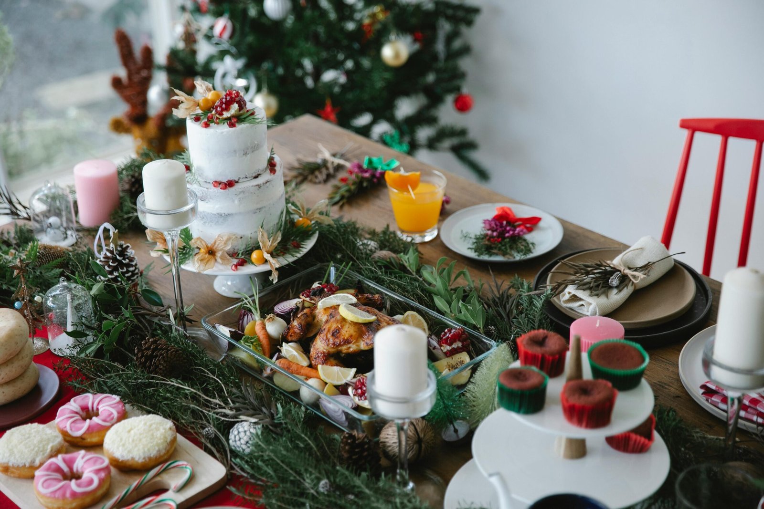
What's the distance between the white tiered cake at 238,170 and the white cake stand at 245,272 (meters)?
0.16 metres
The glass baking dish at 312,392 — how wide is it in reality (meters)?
0.22 metres
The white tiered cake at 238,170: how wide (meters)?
0.14 metres
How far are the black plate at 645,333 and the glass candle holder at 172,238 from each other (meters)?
0.70 metres
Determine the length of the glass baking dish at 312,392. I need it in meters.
0.41 metres
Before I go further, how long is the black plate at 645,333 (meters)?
0.26 metres
